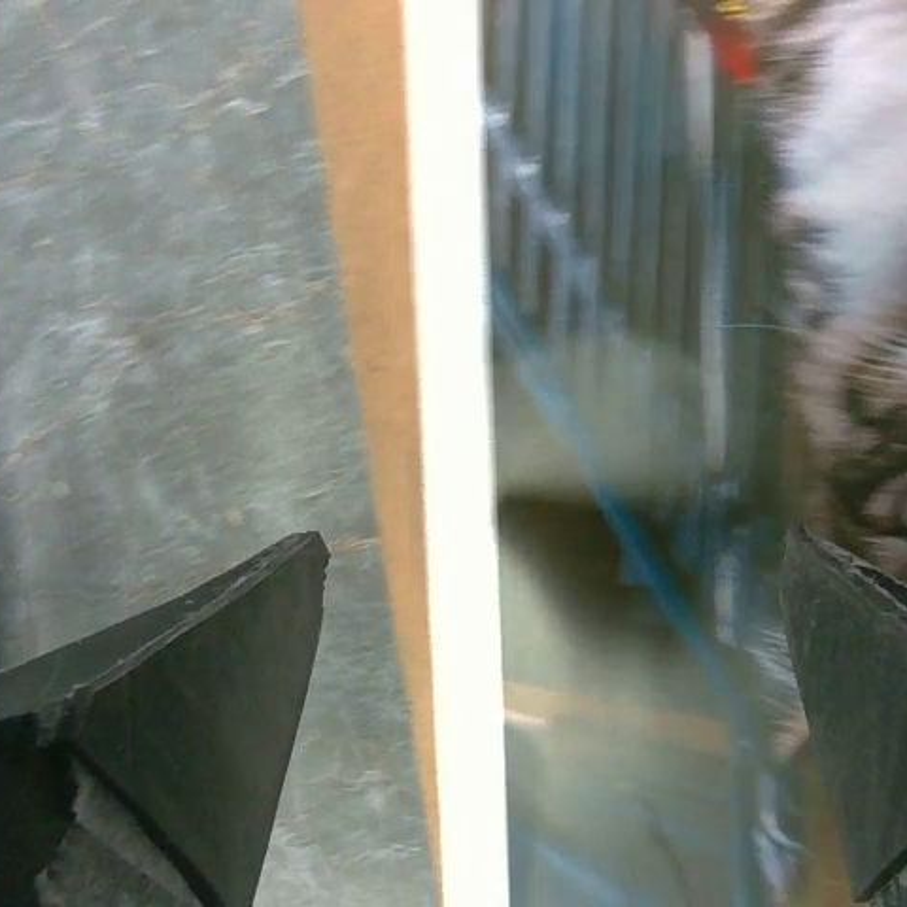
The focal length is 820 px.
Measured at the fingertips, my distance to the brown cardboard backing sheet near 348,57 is 5.0 inches.
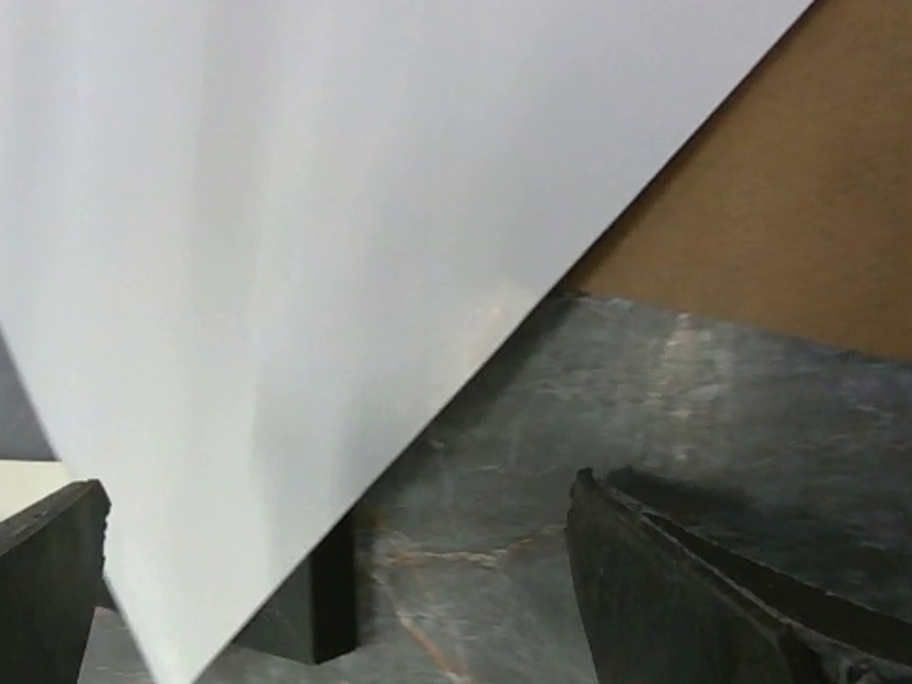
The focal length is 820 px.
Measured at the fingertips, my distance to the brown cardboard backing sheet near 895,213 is 3.9 inches.
